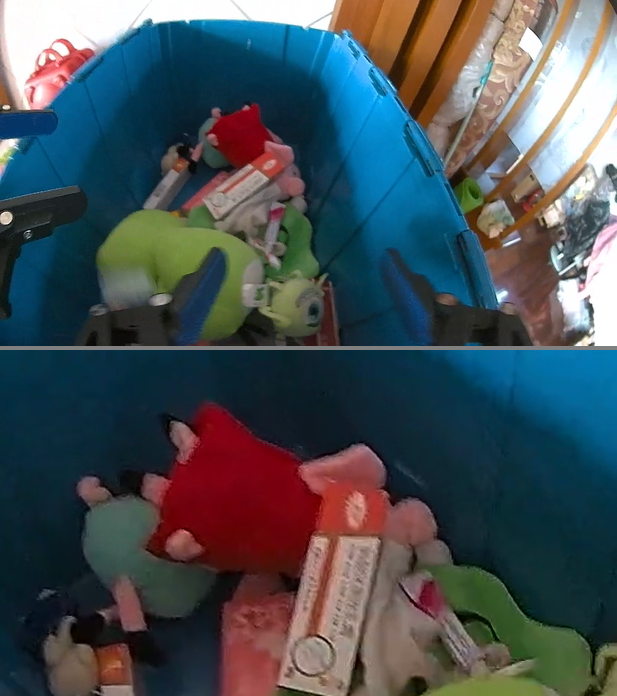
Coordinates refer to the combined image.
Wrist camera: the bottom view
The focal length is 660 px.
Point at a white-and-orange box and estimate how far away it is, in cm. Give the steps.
Location: (337, 605)
Endpoints: (312, 694), (359, 487)
Span in pixels = √((359 - 312)² + (694 - 487)²) = 212 px
Real span ≈ 13.3 cm
Depth = focal length · real span / span in pixels = 660 · 13.3 / 212 = 41.4 cm
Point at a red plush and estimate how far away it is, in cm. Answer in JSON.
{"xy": [230, 499], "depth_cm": 40.9}
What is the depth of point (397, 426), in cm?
49.4
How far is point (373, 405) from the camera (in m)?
0.505
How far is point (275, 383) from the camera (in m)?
0.568
